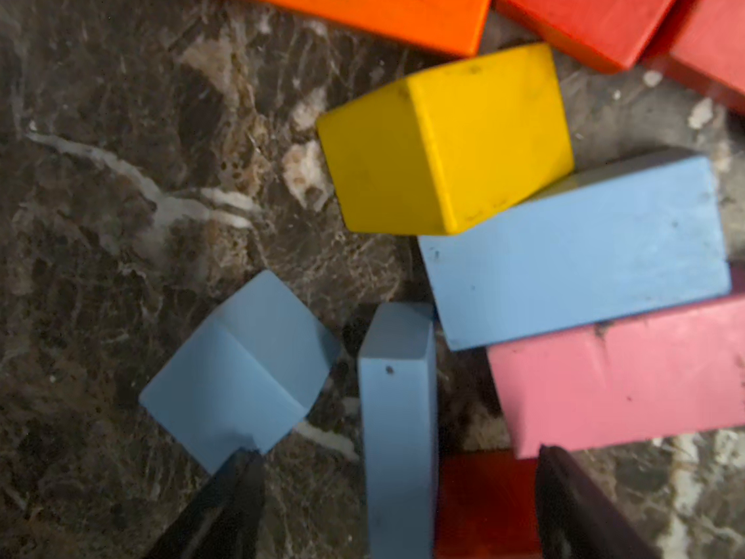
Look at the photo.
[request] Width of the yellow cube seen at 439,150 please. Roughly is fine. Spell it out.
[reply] One inch.
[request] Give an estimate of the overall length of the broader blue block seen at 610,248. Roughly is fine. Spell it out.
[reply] Two inches.
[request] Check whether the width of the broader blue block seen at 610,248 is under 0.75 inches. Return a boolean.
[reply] False
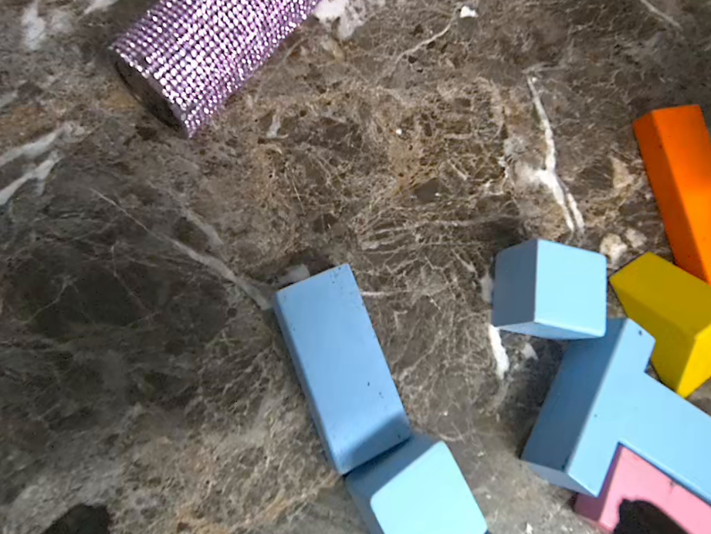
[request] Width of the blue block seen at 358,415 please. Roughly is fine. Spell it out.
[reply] One inch.
